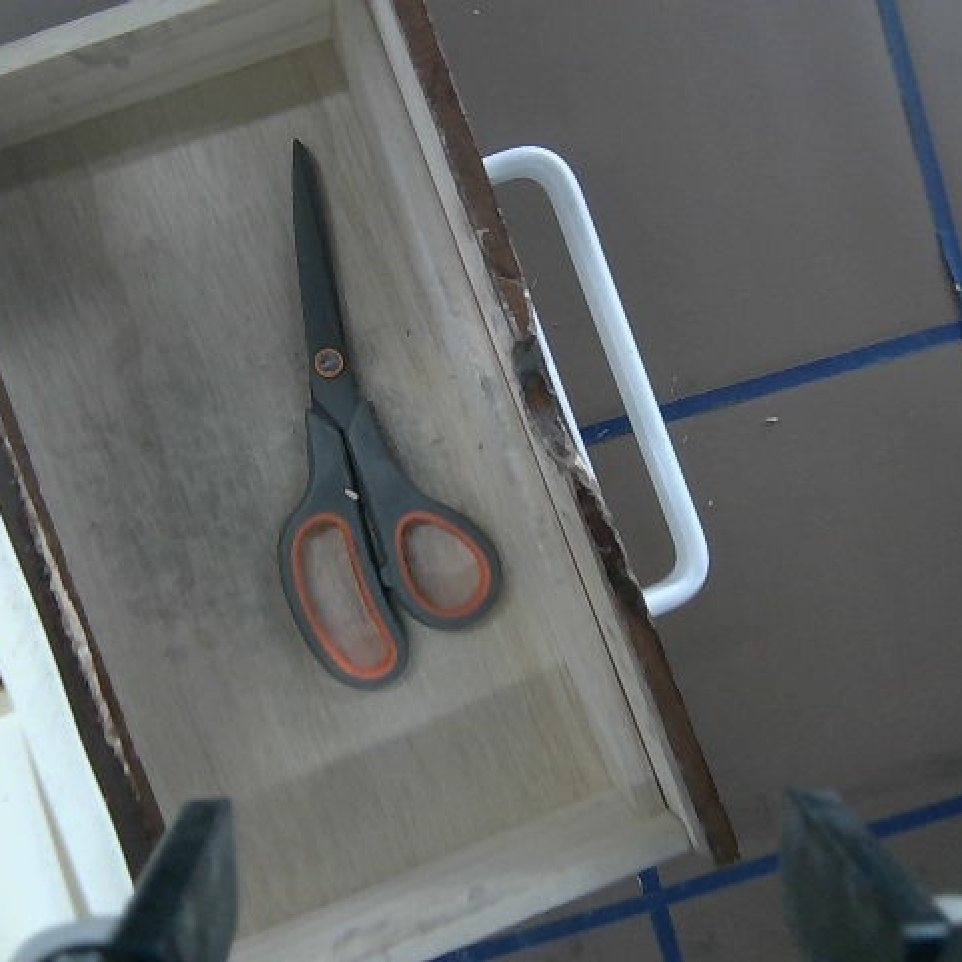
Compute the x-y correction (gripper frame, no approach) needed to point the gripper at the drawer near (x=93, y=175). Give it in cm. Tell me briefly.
13.4 cm to the left and 14.9 cm up.

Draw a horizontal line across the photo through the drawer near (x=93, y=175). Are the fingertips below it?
Yes.

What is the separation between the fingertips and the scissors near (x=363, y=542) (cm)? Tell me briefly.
Close to 18.1 cm.

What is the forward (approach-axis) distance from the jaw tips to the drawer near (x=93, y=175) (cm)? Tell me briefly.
The drawer near (x=93, y=175): 18.4 cm.

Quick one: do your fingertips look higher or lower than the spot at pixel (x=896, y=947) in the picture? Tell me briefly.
In the picture, the fingertips appear higher than the spot at pixel (x=896, y=947).

